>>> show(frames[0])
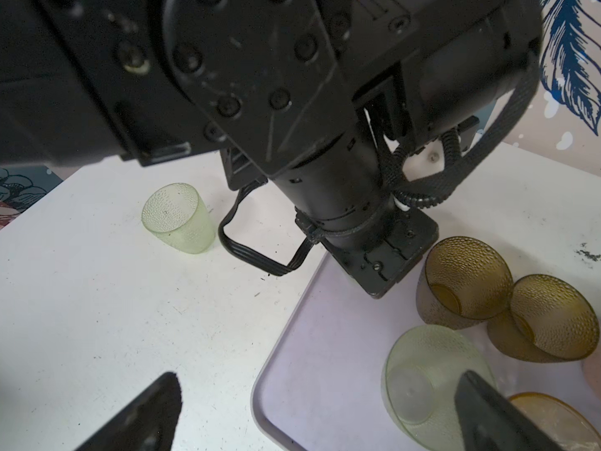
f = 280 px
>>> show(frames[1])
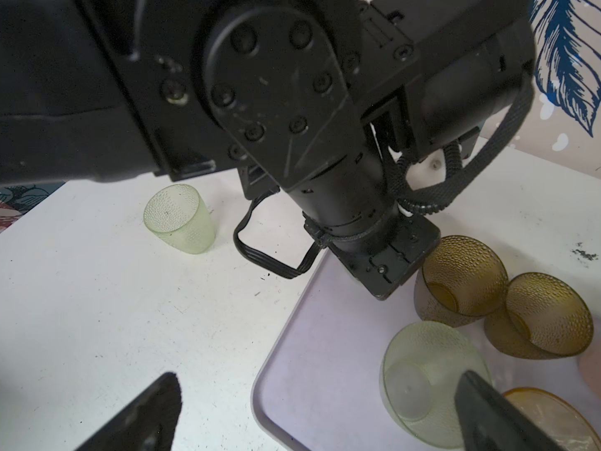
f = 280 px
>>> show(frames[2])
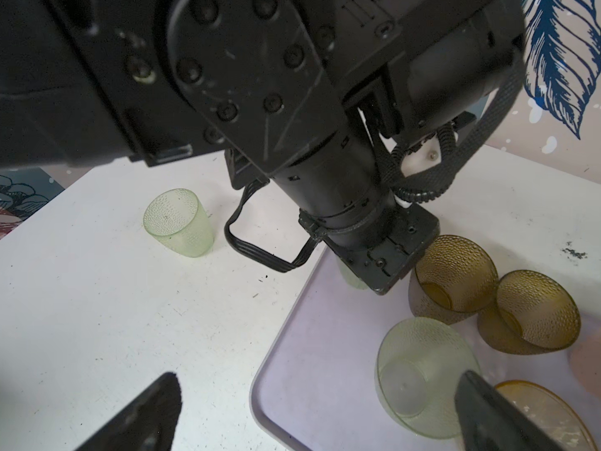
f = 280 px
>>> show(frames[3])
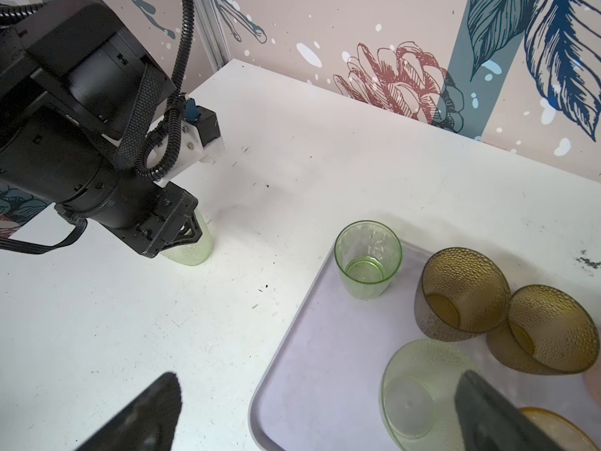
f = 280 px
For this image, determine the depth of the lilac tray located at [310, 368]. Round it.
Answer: Its depth is about 13 inches.
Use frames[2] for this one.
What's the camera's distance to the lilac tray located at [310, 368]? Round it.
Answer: I'd estimate 13 inches.
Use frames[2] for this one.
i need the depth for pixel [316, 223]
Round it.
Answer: It's about 7 inches away.
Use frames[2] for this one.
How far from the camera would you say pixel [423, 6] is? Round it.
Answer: It's about 4 inches away.
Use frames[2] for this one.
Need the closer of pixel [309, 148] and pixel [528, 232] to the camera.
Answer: The nearer one is pixel [309, 148].
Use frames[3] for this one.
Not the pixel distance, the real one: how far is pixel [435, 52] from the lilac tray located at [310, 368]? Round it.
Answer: roughly 19 inches
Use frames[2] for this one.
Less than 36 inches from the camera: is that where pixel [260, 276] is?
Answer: Yes
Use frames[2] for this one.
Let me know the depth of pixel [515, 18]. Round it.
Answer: I'd say 4 inches.
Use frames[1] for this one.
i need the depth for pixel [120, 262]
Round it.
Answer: Depth: 17 inches.
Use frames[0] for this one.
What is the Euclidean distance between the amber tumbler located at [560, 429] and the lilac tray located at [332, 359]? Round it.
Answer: I'd say 8 inches.
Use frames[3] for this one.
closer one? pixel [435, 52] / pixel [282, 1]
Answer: Looks like pixel [435, 52].
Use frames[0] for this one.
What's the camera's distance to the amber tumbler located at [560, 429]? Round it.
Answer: Maybe 8 inches.
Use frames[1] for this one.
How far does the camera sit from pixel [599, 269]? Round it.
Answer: I'd say 13 inches.
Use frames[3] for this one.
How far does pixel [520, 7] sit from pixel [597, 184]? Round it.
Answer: It's about 10 inches.
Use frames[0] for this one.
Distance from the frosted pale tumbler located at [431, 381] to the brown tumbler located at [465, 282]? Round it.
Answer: That's roughly 6 inches.
